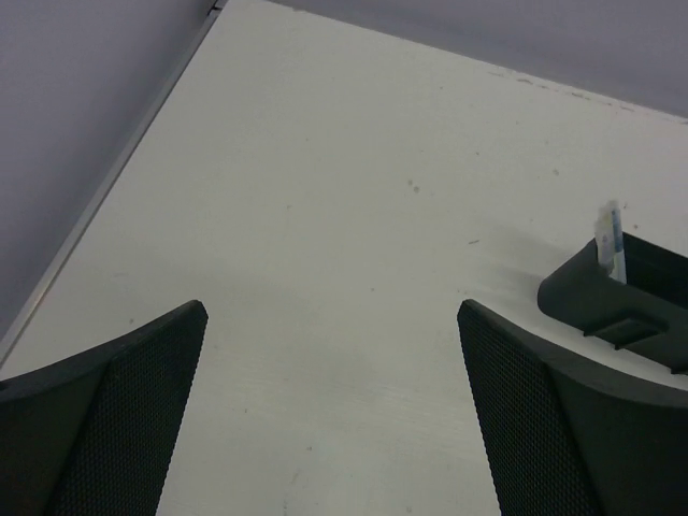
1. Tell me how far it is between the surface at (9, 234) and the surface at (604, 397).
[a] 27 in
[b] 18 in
[b] 18 in
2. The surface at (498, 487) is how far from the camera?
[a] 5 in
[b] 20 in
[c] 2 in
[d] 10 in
[a] 5 in
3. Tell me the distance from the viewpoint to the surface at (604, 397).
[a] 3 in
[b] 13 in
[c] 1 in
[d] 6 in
[a] 3 in
